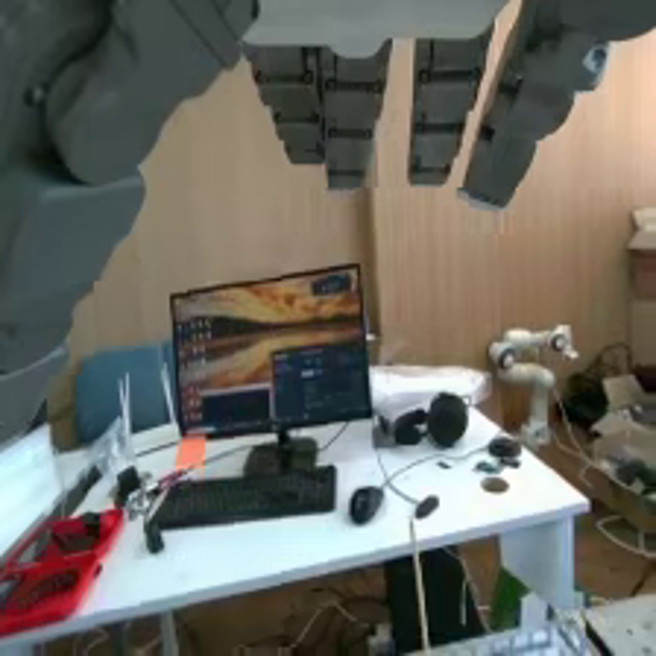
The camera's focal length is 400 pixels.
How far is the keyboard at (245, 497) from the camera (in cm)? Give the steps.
True size ≈ 42.4 cm
Edges: (160, 507), (335, 488)
Size in pixels = √((335 − 160)² + (507 − 488)²) = 176 px
Distance = focal length × true size ÷ size in pixels = 400 × 42.4 ÷ 176 = 96.4 cm
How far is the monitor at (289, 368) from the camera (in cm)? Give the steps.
True size ≈ 52.8 cm
Edges: (175, 382), (367, 360)
Size in pixels = √((367 − 175)² + (382 − 360)²) = 193 px
Distance = focal length × true size ÷ size in pixels = 400 × 52.8 ÷ 193 = 109.4 cm
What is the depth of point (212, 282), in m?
2.63
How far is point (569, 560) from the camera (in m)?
0.81
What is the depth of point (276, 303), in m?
1.09
